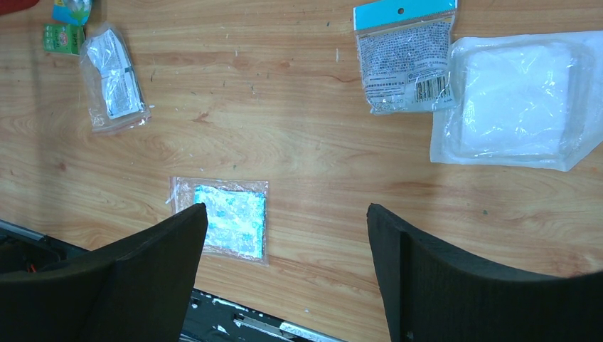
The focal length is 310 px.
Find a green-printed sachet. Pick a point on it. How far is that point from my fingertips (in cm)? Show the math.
Where the fingertips would meet: at (286, 209), depth ≈ 14.9 cm
Green-printed sachet: at (63, 39), depth ≈ 37.6 cm
Ahead = object depth - fingertip depth = 37.6 - 14.9 = 22.7 cm
Right of the fingertips ≈ -28.6 cm
Down from the fingertips ≈ -18.1 cm
Distance = √(ahead² + right² + down²) = √(22.7² + (-28.6)² + (-18.1)²) = 40.8 cm
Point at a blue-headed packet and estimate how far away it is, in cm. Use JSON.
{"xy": [407, 60], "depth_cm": 23.6}
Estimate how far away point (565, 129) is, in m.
0.20
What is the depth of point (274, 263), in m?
0.32
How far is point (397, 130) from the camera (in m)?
0.26
